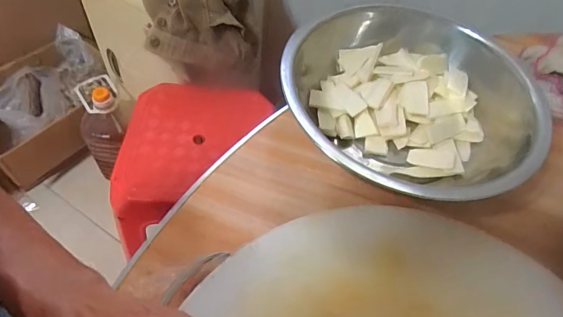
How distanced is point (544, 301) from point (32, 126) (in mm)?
1203

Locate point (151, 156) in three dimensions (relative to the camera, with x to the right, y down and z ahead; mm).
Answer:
(-240, -5, 734)

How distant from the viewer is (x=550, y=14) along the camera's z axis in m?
0.727

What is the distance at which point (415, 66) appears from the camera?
0.483 m

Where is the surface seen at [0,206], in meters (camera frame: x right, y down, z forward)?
(-0.237, 0.040, 0.337)

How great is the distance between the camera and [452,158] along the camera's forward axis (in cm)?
43.7

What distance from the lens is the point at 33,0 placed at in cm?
112.9

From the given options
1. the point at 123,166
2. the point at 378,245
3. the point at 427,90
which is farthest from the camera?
the point at 123,166

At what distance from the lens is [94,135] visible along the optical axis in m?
1.011

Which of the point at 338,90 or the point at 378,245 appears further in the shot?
the point at 338,90

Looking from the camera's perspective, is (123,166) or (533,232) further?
(123,166)

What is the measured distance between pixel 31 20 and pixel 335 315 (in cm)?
127.3

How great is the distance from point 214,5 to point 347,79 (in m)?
0.407

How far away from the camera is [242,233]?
15.46 inches

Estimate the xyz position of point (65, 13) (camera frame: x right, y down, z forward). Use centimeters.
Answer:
(-64.6, -43.5, 116.7)

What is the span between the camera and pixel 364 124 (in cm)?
45.6

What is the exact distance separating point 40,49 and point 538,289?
4.519 feet

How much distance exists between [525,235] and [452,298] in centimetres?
14.0

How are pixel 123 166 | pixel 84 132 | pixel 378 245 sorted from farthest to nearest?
pixel 84 132 → pixel 123 166 → pixel 378 245

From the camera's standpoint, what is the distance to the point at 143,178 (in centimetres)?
71.5

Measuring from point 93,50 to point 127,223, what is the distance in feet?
2.436

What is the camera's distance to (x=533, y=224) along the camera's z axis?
43.0 centimetres
